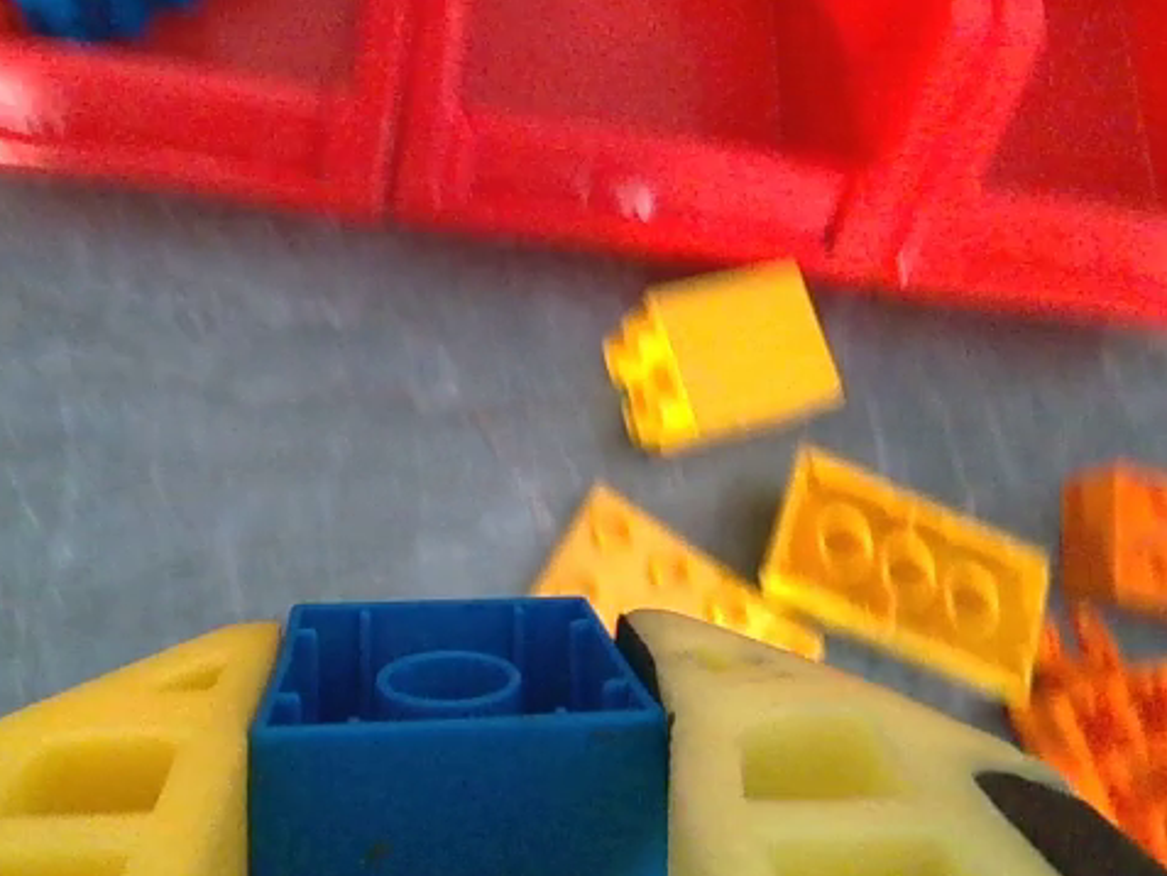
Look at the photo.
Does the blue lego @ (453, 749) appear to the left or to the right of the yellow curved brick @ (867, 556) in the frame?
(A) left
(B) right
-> (A)
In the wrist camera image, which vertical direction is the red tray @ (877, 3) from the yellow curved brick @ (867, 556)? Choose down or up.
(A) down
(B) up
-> (B)
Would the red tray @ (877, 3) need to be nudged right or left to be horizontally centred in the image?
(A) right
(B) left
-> (B)
